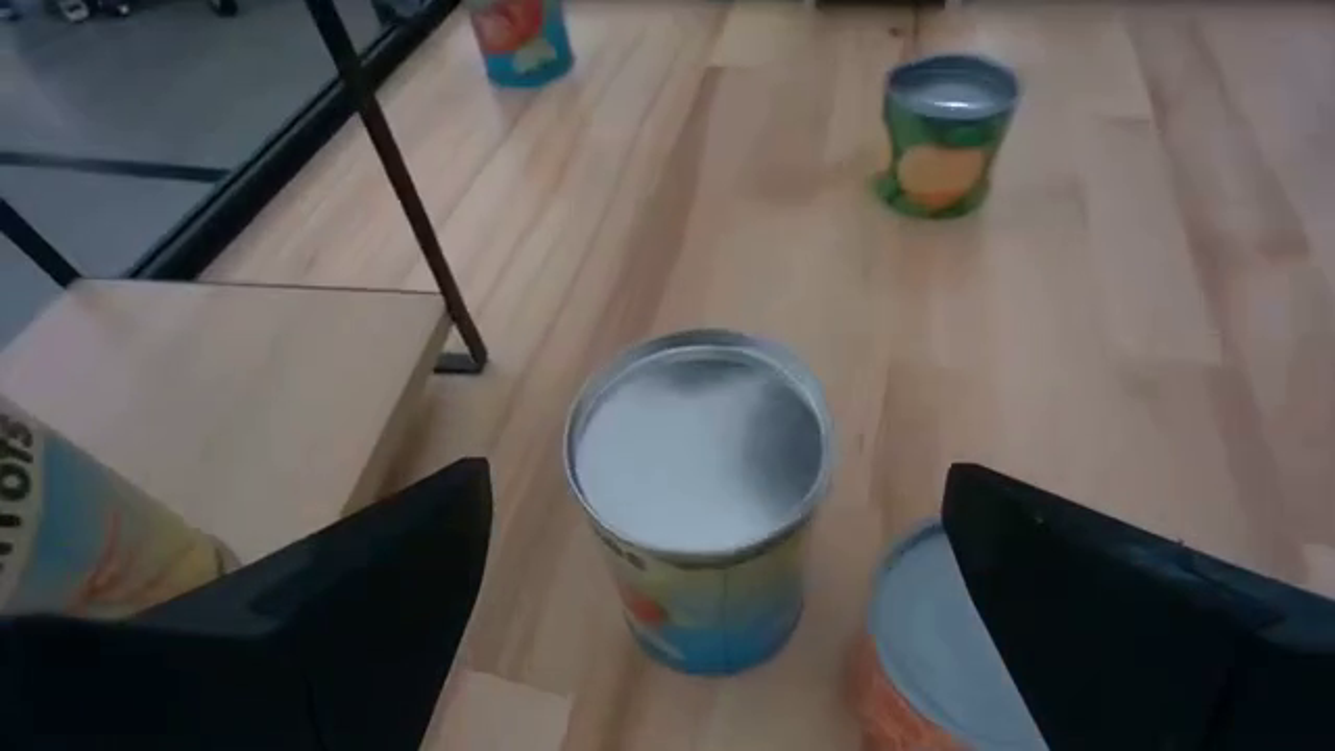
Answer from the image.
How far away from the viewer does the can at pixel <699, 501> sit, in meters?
About 0.16 meters.

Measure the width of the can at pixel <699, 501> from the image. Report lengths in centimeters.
About 6 centimeters.

